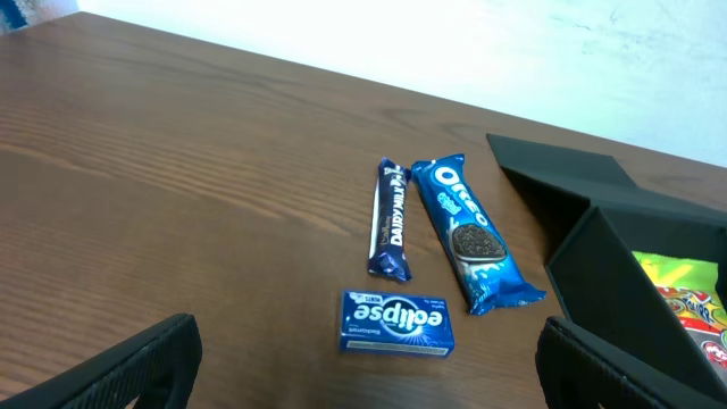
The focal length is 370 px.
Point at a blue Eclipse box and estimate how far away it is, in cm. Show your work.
Location: (398, 324)
Edge pixels: (341, 320), (449, 327)
Span in pixels = √((449 - 341)² + (327 - 320)²) = 108 px
True span ≈ 7.5 cm
Distance from the camera = focal length × true span / span in pixels = 370 × 7.5 / 108 = 25.7 cm
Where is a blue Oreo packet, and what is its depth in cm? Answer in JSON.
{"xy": [495, 289], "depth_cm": 27.0}
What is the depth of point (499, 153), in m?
0.490
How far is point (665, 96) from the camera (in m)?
0.561
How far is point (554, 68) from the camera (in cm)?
55.9
